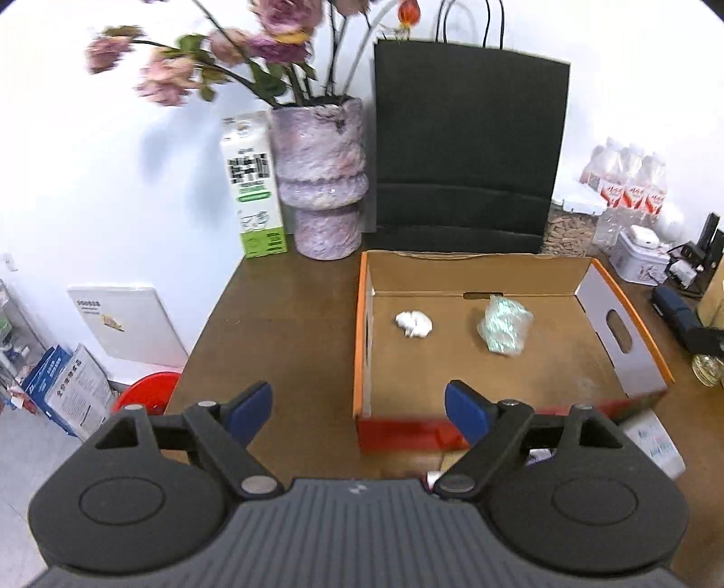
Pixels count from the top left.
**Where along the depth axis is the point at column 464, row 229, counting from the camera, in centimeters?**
47.0 centimeters.

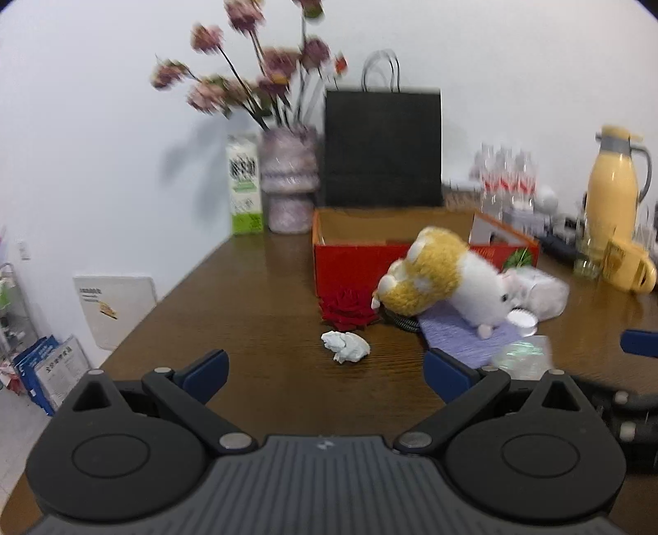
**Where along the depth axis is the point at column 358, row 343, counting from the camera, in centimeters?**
27.2 centimeters.

